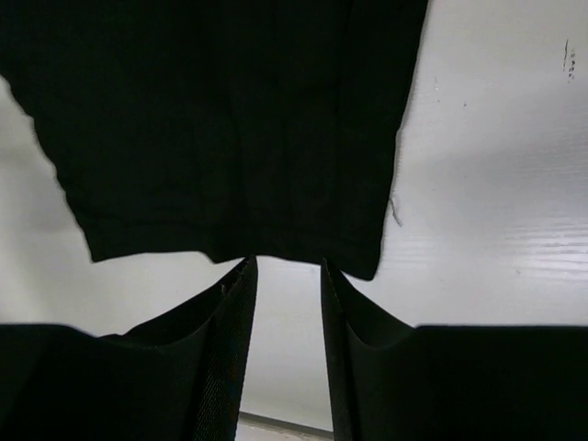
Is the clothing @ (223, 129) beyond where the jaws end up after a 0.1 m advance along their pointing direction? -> yep
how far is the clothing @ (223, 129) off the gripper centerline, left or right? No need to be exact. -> left: 0.06 m
